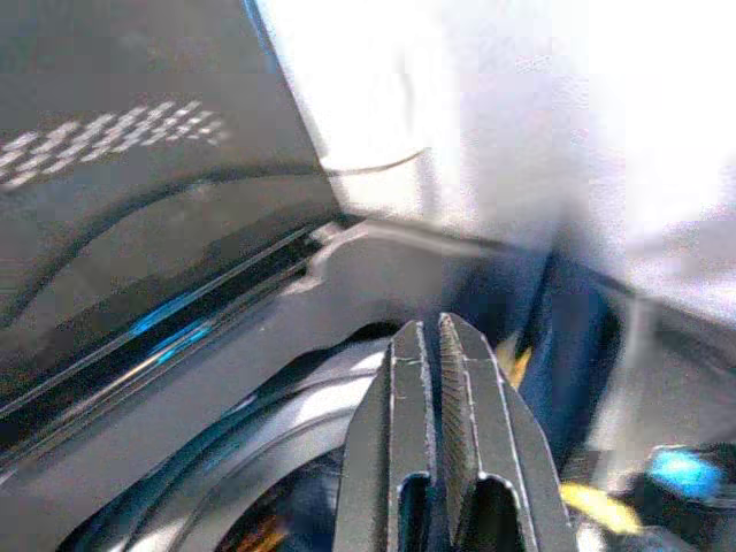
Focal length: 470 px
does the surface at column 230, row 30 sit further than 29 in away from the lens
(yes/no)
No

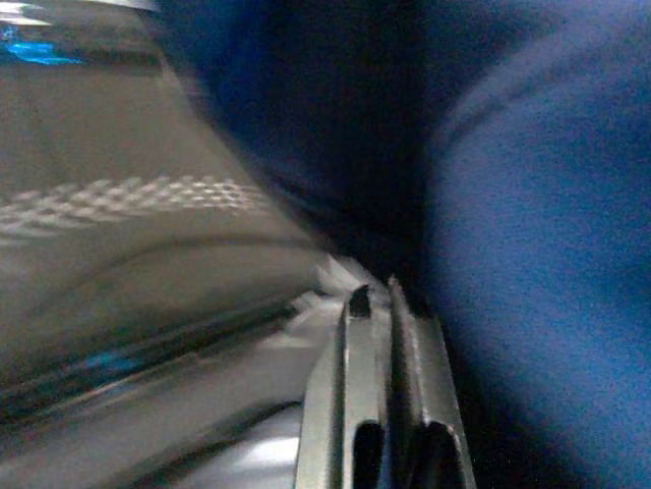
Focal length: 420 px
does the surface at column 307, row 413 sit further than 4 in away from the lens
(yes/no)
No

